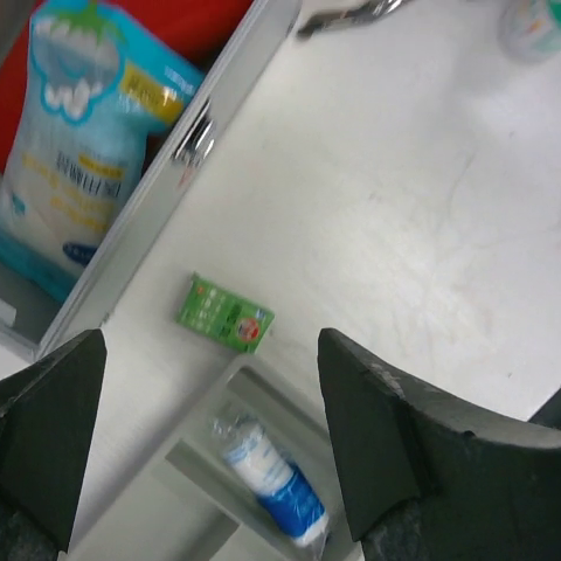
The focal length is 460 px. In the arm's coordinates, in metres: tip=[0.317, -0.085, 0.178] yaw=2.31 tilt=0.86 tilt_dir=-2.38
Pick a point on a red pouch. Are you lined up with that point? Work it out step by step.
Red pouch: pixel (192, 21)
Where the gripper would land if it went straight down: (217, 305)
Error right in the picture ≈ -0.013 m
Error up in the picture ≈ 0.164 m
Picture right, in the arm's axes = (cos(yaw), sin(yaw)) = (cos(2.31), sin(2.31)) = (-0.674, 0.739)
Picture up, in the arm's axes = (-sin(yaw), cos(yaw)) = (-0.739, -0.674)
Move = error right × picture right + error up × picture up = -0.013 × (-0.674, 0.739) + 0.164 × (-0.739, -0.674) = (-0.112, -0.120) m
Goal = tip + move = (0.317, -0.085) + (-0.112, -0.120) = (0.205, -0.205) m
Length of the move = √((-0.112)² + (-0.120)²) = 0.164 m
Lined up (within 0.02 m)? 0.164 ≥ 0.02, so no
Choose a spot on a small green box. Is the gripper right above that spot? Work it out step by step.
Small green box: pixel (227, 313)
Where the gripper would land if it went straight down: (217, 305)
Error right in the picture ≈ 0.007 m
Error up in the picture ≈ -0.005 m
Picture right, in the arm's axes = (cos(yaw), sin(yaw)) = (cos(2.31), sin(2.31)) = (-0.674, 0.739)
Picture up, in the arm's axes = (-sin(yaw), cos(yaw)) = (-0.739, -0.674)
Move = error right × picture right + error up × picture up = 0.007 × (-0.674, 0.739) + (-0.005) × (-0.739, -0.674) = (-0.001, 0.009) m
Goal = tip + move = (0.317, -0.085) + (-0.001, 0.009) = (0.316, -0.076) m
Length of the move = √((-0.001)² + 0.009²) = 0.009 m
Lined up (within 0.02 m)? 0.009 < 0.02, so yes
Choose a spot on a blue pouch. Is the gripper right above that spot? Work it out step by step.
Blue pouch: pixel (83, 153)
Where the gripper would land if it went straight down: (217, 305)
Error right in the picture ≈ -0.070 m
Error up in the picture ≈ 0.085 m
Picture right, in the arm's axes = (cos(yaw), sin(yaw)) = (cos(2.31), sin(2.31)) = (-0.674, 0.739)
Picture up, in the arm's axes = (-sin(yaw), cos(yaw)) = (-0.739, -0.674)
Move = error right × picture right + error up × picture up = -0.070 × (-0.674, 0.739) + 0.085 × (-0.739, -0.674) = (-0.016, -0.109) m
Goal = tip + move = (0.317, -0.085) + (-0.016, -0.109) = (0.301, -0.194) m
Length of the move = √((-0.016)² + (-0.109)²) = 0.110 m
Lined up (within 0.02 m)? 0.110 ≥ 0.02, so no
